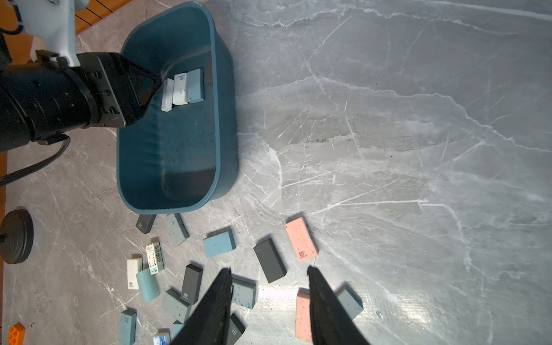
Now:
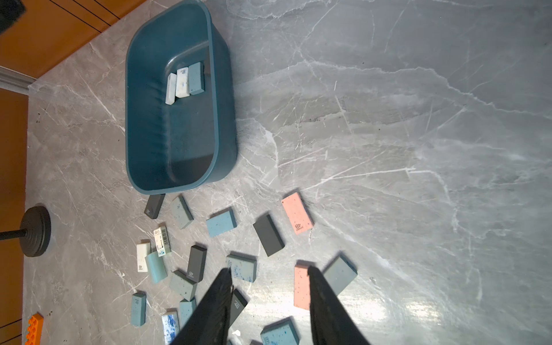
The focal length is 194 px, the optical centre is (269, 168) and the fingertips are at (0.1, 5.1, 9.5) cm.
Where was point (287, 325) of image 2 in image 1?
out of view
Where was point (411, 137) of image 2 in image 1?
[425, 168]
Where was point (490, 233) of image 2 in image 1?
[504, 275]
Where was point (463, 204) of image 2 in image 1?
[477, 243]
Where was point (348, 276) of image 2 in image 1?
[354, 310]
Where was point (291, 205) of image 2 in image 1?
[295, 231]
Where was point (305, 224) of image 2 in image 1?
[309, 252]
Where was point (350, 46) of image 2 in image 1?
[363, 64]
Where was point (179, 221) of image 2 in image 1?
[174, 238]
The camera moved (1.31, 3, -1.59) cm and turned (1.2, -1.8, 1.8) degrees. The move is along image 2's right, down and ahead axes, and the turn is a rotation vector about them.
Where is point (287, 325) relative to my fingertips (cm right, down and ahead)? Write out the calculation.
Same point in image 1: out of view, so can't triangulate
Depth by eye ≈ 23.9 cm
Right of the camera ≈ 2.2 cm
Down from the camera ≈ 18.0 cm
Offset = (right, down, depth) - fingertips = (2.2, 18.0, 23.9) - (0.1, 5.1, 9.5) = (2.1, 12.9, 14.4) cm
Between the fingers? no
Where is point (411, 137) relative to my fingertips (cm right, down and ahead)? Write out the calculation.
Same point in image 1: (425, 168)
Lens distortion: small, but non-square pixels can throw off triangulation
Depth by eye ≈ 21.4 cm
Right of the camera ≈ 15.7 cm
Down from the camera ≈ -3.2 cm
Offset = (right, down, depth) - fingertips = (15.7, -3.2, 21.4) - (0.1, 5.1, 9.5) = (15.6, -8.3, 11.9) cm
Between the fingers? no
